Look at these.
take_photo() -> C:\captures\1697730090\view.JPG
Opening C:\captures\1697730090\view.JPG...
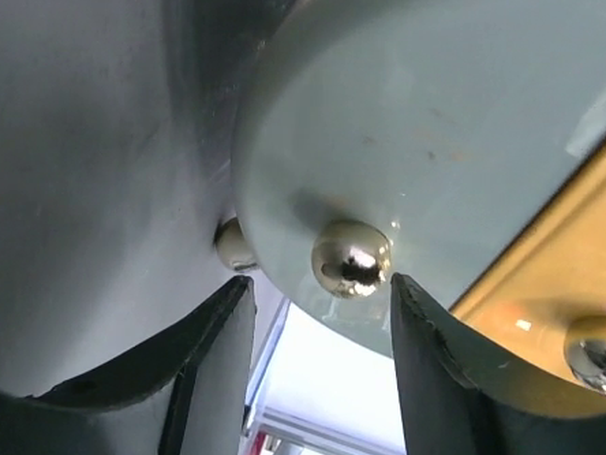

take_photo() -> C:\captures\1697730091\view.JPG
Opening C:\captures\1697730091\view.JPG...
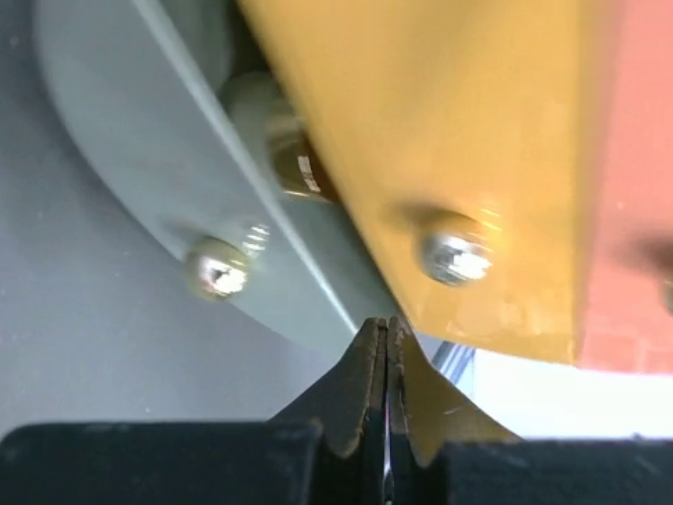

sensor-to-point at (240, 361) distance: 312 mm
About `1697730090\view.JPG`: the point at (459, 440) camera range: 73 mm
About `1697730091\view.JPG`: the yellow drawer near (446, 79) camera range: 117 mm
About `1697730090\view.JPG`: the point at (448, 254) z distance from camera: 148 mm
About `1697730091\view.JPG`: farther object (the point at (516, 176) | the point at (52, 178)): The point at (52, 178)
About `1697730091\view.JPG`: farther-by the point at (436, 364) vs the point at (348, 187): 479 mm
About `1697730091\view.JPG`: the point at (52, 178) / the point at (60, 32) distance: 70 mm
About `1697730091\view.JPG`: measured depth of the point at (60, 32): 144 mm
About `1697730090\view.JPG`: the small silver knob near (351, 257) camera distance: 149 mm
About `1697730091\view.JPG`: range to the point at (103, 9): 133 mm
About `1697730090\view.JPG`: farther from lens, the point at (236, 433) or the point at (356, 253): The point at (356, 253)
